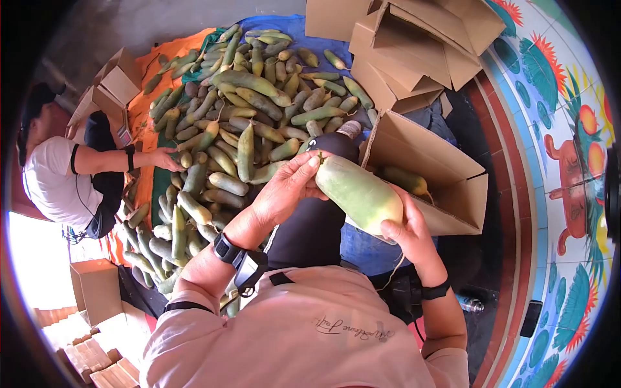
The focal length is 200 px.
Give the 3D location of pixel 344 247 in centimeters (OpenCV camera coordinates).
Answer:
(11.7, 22.4, 79.1)

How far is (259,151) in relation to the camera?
753 millimetres

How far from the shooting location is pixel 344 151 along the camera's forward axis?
397mm

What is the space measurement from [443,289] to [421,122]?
0.966m

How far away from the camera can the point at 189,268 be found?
0.268 m

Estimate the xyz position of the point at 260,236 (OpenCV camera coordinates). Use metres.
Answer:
(-0.083, 0.065, 0.287)

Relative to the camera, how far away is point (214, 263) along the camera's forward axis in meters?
0.269

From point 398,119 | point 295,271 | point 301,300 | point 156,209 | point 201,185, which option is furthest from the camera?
point 156,209

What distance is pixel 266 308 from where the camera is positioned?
0.726 feet

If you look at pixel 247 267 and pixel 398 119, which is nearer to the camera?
pixel 247 267

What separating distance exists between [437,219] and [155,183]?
115.7 cm

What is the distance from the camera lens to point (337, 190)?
26.4 centimetres

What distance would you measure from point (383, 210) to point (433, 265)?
0.395ft

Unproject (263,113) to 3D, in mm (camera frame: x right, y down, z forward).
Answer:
(-220, -334, 767)

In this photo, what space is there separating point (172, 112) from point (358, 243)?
1103 mm

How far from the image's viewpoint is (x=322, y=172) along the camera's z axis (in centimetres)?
26.5

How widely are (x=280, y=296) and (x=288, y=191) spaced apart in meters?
0.146

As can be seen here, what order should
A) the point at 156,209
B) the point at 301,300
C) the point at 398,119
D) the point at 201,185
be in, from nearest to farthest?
1. the point at 301,300
2. the point at 398,119
3. the point at 201,185
4. the point at 156,209

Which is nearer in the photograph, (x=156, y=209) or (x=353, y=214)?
(x=353, y=214)

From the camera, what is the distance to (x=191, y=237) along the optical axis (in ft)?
2.021

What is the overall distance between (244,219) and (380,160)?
545 mm

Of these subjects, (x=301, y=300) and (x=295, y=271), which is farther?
(x=295, y=271)

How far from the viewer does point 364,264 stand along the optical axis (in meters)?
0.783
